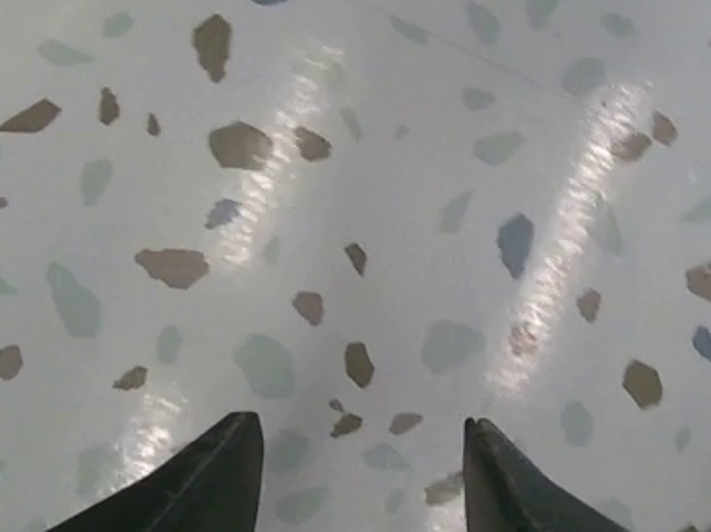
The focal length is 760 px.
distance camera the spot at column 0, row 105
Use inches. Around 8.9 inches
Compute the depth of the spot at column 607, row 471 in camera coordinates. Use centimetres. Around 23.3 centimetres
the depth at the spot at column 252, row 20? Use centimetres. Around 23.2 centimetres
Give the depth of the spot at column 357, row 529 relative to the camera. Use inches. Around 9.0 inches
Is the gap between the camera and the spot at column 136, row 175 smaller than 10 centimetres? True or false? False
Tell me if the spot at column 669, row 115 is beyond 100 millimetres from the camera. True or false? True
